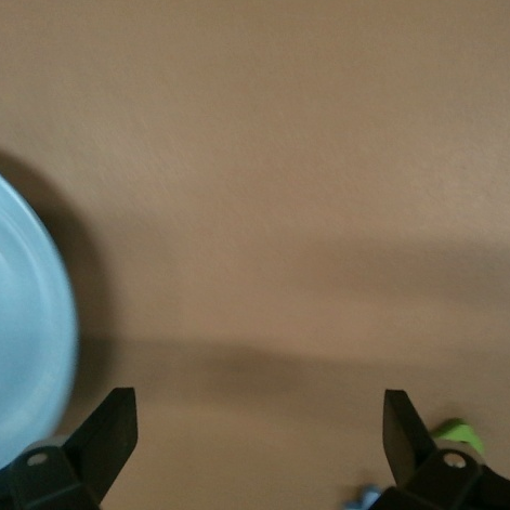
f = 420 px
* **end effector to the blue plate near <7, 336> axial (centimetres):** 6
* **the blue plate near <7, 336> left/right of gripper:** left
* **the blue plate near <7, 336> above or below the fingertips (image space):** above
